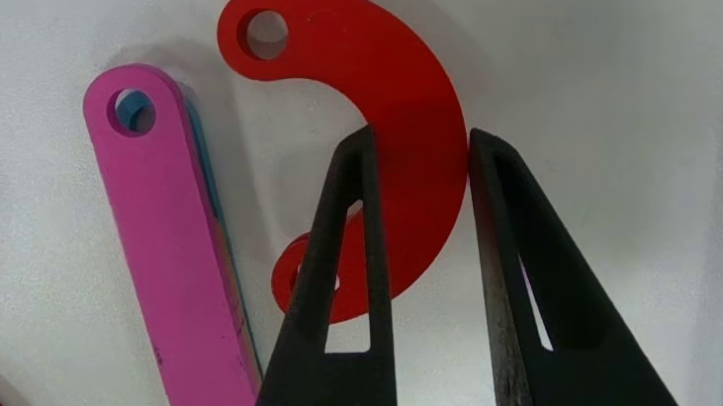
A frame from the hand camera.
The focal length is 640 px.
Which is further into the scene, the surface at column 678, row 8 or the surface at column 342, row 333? the surface at column 342, row 333
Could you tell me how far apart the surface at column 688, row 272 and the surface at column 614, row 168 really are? 3.1 cm
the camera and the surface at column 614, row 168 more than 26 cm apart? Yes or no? no
